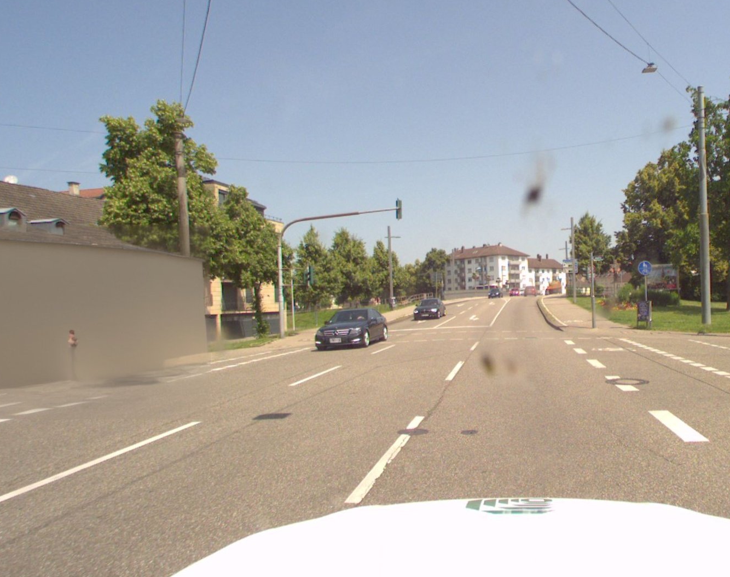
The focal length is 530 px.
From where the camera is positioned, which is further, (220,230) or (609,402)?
(220,230)

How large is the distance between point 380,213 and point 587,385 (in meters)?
17.9

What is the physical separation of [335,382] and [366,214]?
15536 millimetres

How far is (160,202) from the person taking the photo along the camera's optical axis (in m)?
27.3

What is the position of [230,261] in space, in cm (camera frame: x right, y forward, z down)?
(-672, 3177, -145)

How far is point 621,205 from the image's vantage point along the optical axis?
54767mm

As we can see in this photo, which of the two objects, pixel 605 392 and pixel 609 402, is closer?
pixel 609 402

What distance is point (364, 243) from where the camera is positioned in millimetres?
49439

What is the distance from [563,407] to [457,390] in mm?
2326

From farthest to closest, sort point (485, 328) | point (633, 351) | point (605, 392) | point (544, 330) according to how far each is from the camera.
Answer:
point (485, 328), point (544, 330), point (633, 351), point (605, 392)

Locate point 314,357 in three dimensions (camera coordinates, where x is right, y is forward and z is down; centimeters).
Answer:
(-133, 1763, 215)

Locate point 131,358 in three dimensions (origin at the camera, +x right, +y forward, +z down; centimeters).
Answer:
(-985, 2731, 316)

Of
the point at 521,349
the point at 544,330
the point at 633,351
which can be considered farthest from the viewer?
the point at 544,330

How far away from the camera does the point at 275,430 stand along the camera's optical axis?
23.5 ft

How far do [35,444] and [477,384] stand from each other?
6277mm

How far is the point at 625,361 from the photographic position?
11.8m

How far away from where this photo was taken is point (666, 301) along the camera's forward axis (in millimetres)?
37917

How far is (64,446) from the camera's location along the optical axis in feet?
24.9

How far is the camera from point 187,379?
1414 centimetres

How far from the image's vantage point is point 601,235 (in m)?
54.6

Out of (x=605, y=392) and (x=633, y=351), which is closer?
(x=605, y=392)

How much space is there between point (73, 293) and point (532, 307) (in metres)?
32.7

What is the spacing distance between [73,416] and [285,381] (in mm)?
3597
